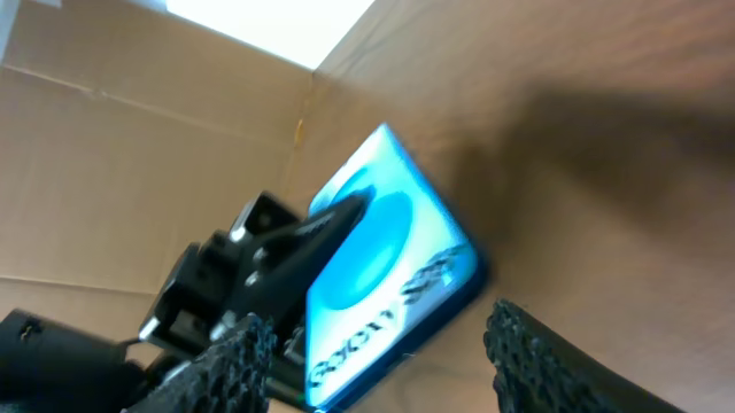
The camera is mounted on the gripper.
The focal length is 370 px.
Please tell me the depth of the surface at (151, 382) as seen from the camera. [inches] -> About 7.7 in.
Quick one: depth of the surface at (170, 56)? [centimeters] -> That's 77.6 cm.
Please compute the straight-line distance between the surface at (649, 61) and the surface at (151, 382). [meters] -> Best guess: 0.325 m.
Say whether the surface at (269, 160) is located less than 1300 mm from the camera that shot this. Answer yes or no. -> yes
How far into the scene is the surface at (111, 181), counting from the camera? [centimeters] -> 70.3 cm or so.
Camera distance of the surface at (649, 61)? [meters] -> Roughly 0.206 m from the viewpoint.
